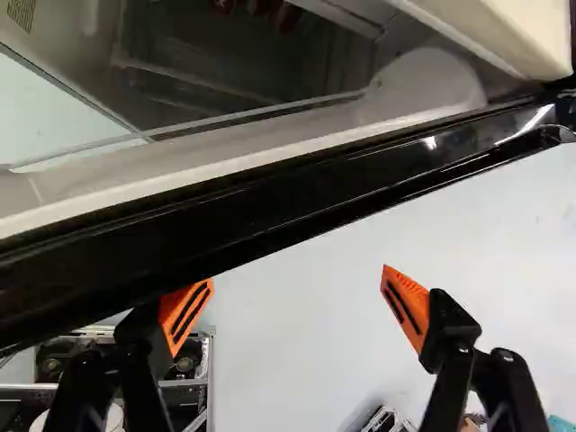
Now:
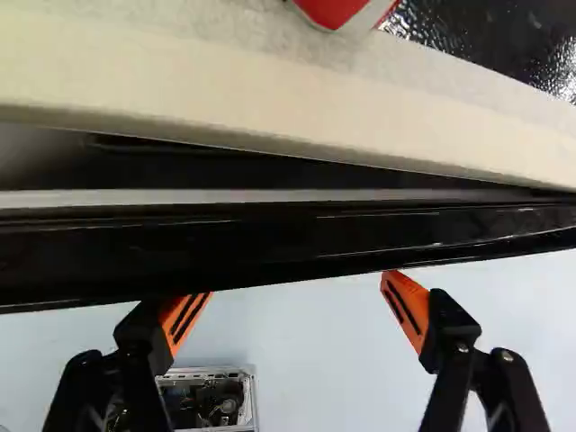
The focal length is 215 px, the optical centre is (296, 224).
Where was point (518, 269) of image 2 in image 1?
[476, 252]
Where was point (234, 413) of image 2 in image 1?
[191, 371]
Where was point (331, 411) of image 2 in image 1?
[291, 374]
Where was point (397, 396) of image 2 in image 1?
[355, 362]
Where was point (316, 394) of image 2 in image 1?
[277, 358]
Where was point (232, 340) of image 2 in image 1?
hidden
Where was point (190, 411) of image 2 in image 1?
hidden
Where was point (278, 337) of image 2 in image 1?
[242, 300]
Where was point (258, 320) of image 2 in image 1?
[222, 283]
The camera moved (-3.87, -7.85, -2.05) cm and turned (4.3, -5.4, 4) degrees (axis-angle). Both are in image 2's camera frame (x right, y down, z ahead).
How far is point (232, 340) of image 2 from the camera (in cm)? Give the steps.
In image 1: hidden, so can't triangulate
Depth by eye ~ 87.0 cm
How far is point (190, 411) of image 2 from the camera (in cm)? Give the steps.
In image 1: hidden, so can't triangulate
Depth by eye ~ 71.5 cm
